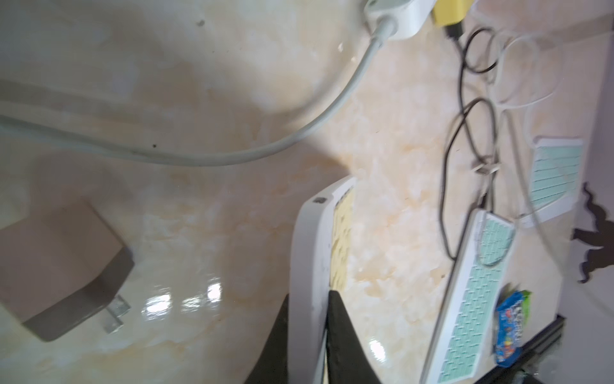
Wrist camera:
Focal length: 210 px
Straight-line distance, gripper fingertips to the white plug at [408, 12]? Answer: ~7.3 inches
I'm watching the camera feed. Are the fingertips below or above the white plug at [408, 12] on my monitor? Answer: below
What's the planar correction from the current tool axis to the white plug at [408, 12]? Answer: right 2.7 inches; up 4.8 inches
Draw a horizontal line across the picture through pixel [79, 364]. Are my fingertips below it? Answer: no
